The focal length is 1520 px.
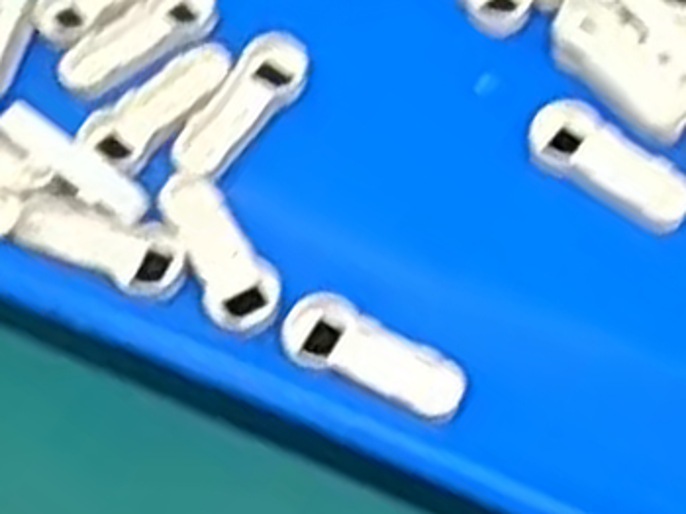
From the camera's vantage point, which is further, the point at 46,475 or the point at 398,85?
the point at 398,85

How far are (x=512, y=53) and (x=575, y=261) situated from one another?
0.070m

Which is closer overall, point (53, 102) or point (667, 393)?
point (667, 393)

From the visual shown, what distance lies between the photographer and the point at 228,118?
0.445 metres

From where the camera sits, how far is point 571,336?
0.415 metres

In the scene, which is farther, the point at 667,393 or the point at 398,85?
the point at 398,85

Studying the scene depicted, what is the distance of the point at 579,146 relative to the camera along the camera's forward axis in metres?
0.435

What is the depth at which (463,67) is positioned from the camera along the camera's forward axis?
454 mm

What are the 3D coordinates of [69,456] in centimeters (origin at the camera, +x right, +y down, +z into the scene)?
(-7.1, 5.2, 41.2)

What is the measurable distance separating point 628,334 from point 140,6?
0.578ft

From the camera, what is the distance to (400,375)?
403 millimetres

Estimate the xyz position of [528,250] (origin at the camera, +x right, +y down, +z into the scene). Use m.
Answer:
(0.052, -0.002, 0.428)

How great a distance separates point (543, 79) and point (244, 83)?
0.089m

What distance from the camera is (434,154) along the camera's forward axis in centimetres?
44.2

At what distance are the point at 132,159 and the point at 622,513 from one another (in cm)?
16.9

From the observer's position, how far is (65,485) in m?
0.409

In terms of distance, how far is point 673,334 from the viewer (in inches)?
16.23

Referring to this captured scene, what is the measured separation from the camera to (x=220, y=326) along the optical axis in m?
0.420

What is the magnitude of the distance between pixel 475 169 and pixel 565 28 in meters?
0.053

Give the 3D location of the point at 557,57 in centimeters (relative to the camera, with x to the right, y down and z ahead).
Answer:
(6.4, -5.9, 44.9)

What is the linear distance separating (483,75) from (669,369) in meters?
0.106
